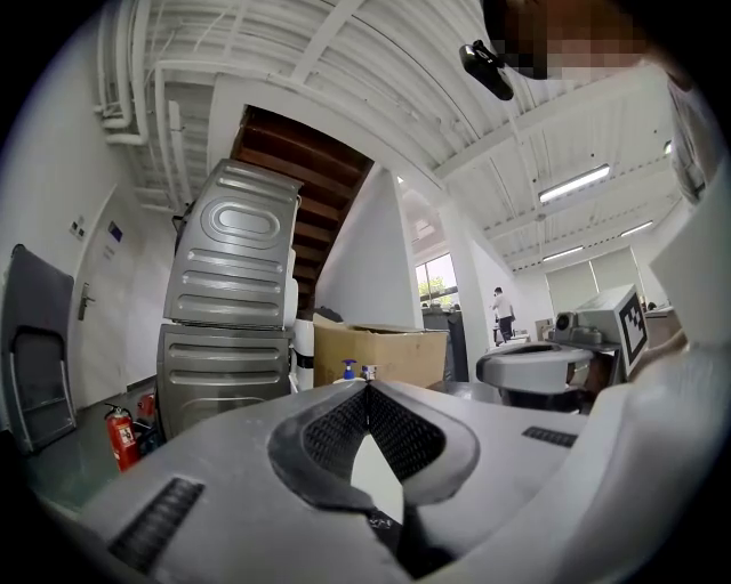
What's the depth to the pump bottle @ x=350, y=370 (meters)? 0.46m
Hey, which is nearer the camera, the surface at x=388, y=355 or the surface at x=403, y=170? the surface at x=388, y=355
Measure the surface at x=388, y=355 to the pump bottle @ x=350, y=370, straight line. Give it in meters. 0.21m
